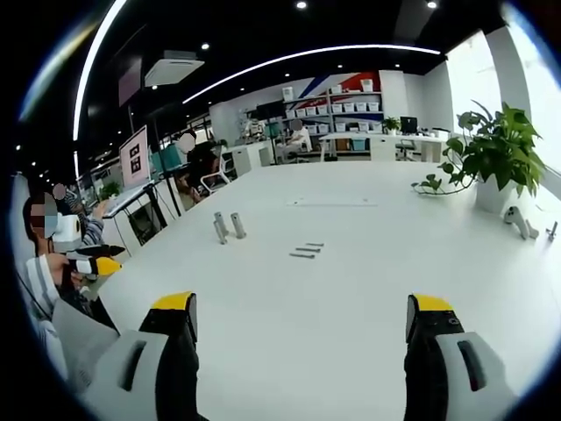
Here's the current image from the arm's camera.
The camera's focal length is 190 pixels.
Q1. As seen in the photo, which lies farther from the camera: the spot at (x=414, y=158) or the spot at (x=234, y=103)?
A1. Of the spot at (x=414, y=158) and the spot at (x=234, y=103), the more distant from the viewpoint is the spot at (x=234, y=103).

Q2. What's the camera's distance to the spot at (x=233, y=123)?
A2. In camera coordinates, the spot at (x=233, y=123) has a depth of 5.5 m.

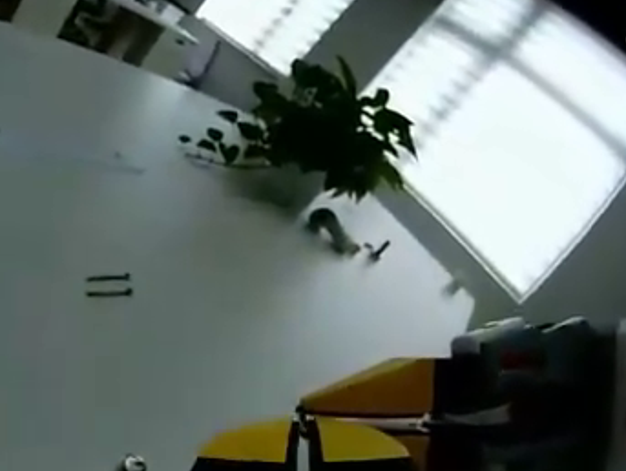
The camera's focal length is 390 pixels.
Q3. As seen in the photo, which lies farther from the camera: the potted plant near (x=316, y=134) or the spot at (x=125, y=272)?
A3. Of the potted plant near (x=316, y=134) and the spot at (x=125, y=272), the more distant from the viewpoint is the potted plant near (x=316, y=134).

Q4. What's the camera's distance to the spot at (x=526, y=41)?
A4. In camera coordinates, the spot at (x=526, y=41) has a depth of 2.1 m.

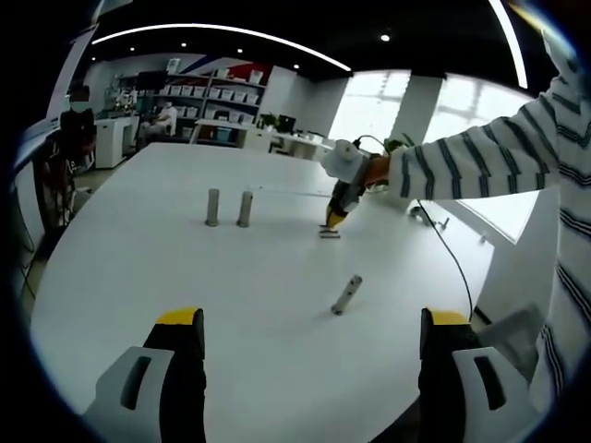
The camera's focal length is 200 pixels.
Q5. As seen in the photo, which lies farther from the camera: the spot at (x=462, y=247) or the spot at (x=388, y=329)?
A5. Of the spot at (x=462, y=247) and the spot at (x=388, y=329), the more distant from the viewpoint is the spot at (x=462, y=247).

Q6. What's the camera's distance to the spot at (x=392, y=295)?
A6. In camera coordinates, the spot at (x=392, y=295) has a depth of 0.3 m.

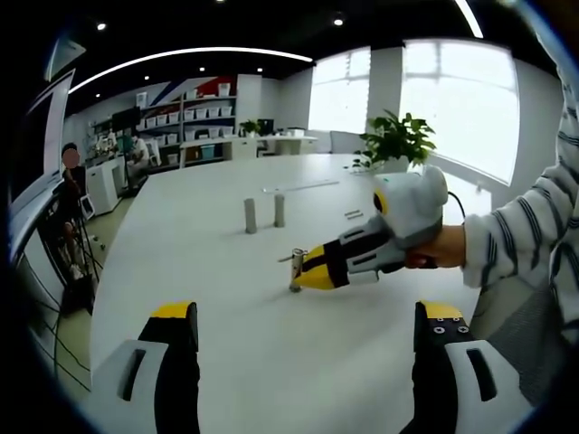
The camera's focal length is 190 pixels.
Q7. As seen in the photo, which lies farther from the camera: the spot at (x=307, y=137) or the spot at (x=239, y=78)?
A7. Of the spot at (x=307, y=137) and the spot at (x=239, y=78), the more distant from the viewpoint is the spot at (x=239, y=78).

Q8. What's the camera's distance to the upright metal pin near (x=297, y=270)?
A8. In camera coordinates, the upright metal pin near (x=297, y=270) has a depth of 0.2 m.

